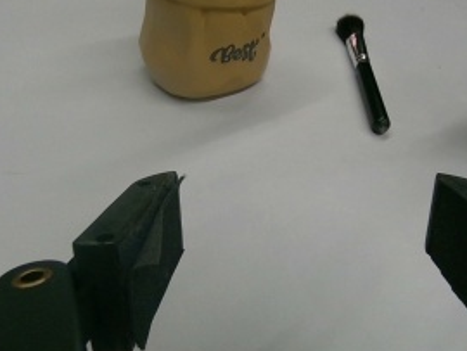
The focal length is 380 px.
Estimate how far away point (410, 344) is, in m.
0.151
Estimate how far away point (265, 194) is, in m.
0.194
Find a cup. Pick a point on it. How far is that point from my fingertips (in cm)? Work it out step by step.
Where the fingertips would meet: at (300, 205), depth: about 11.4 cm
Cup: at (210, 42), depth: about 21.0 cm
Ahead = object depth - fingertip depth = 21.0 - 11.4 = 9.6 cm
Right of the fingertips: about -4.2 cm
Down from the fingertips: about -8.5 cm
Straight-line distance = sqrt(ahead^2 + right^2 + down^2) = sqrt(9.6^2 + (-4.2)^2 + (-8.5)^2) = 13.5 cm
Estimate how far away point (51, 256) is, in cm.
15.1
